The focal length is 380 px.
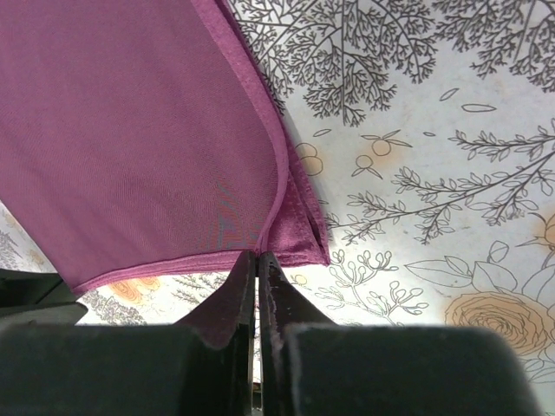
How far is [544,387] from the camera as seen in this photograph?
170 mm

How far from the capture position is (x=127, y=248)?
0.840 feet

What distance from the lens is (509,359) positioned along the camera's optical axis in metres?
0.032

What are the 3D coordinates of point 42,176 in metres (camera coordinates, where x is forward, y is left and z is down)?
(0.246, 0.159, -0.021)

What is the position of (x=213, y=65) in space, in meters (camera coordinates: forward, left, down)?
(0.147, 0.025, -0.056)

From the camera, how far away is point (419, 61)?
11.8 cm

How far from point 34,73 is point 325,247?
0.180 m

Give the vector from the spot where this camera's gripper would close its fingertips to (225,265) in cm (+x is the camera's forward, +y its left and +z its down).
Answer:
(6.9, 2.3, 1.4)

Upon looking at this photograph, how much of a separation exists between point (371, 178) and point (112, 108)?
0.133 m

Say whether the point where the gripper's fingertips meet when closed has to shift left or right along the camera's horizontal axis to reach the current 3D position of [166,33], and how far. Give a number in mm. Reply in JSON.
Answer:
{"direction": "left", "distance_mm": 37}

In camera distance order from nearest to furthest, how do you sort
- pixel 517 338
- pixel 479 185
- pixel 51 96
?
pixel 479 185 < pixel 517 338 < pixel 51 96

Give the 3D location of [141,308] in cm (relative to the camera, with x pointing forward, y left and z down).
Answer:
(30.6, 11.3, 8.3)

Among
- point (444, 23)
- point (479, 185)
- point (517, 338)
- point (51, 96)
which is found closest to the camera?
point (444, 23)

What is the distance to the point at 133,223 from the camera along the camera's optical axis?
23.8 centimetres

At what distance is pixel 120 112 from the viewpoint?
0.186 meters

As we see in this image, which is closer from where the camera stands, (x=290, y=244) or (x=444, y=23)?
(x=444, y=23)

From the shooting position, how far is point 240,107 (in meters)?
0.154

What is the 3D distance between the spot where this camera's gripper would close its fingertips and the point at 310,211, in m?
0.035

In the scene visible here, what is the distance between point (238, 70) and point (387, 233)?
8.9 centimetres

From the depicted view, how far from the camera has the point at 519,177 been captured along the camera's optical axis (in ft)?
0.410

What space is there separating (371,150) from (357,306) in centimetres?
8.8

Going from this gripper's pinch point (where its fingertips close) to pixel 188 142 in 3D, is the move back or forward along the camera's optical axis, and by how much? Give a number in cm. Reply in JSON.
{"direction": "forward", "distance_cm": 2.9}

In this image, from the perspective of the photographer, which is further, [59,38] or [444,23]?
[59,38]

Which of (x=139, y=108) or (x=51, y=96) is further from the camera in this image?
(x=51, y=96)

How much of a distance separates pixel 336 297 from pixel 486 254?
7.6 cm

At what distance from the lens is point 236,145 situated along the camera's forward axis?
0.166 m

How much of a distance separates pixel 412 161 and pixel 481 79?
0.034m
